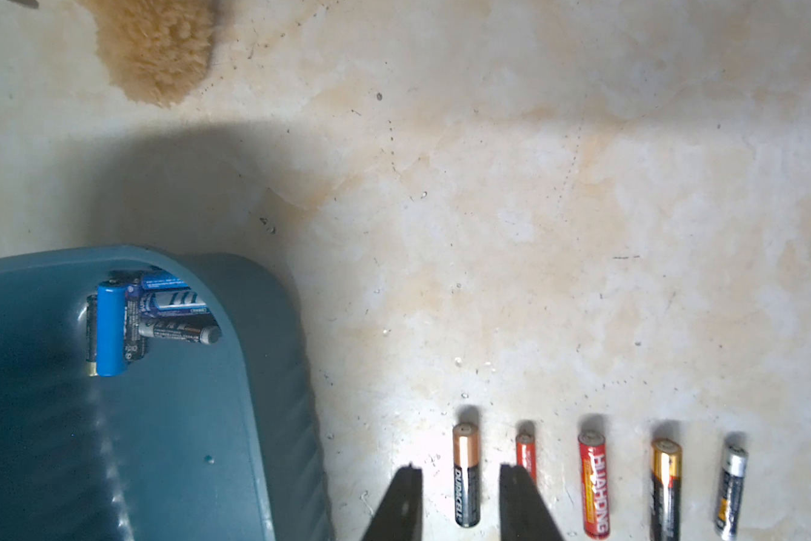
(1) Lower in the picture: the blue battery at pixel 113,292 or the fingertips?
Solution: The fingertips
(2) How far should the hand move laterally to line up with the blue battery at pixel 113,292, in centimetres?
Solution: 18.3 cm left
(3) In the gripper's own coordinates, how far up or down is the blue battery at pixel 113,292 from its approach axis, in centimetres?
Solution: 2.5 cm down
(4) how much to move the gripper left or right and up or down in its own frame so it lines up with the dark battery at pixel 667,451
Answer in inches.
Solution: 4.1 in right, 3.1 in down
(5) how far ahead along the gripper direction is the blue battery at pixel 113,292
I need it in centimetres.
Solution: 12.6 cm
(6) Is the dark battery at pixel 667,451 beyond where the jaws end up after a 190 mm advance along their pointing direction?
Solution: No
